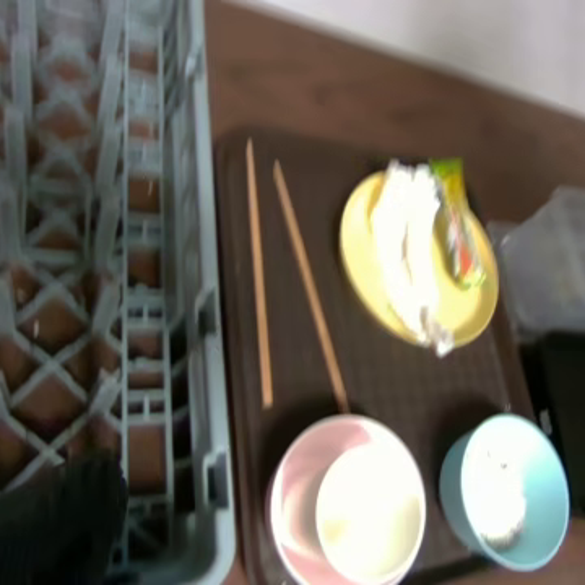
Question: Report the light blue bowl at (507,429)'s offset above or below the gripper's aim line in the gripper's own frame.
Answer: 25 centimeters down

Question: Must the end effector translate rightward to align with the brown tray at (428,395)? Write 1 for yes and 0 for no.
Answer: 1

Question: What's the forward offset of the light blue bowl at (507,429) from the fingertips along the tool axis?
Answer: 30 centimeters

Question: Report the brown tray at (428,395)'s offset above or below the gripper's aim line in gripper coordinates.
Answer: 23 centimeters down

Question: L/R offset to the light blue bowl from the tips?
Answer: 14 centimeters right

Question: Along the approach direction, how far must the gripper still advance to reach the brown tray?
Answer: 32 centimeters

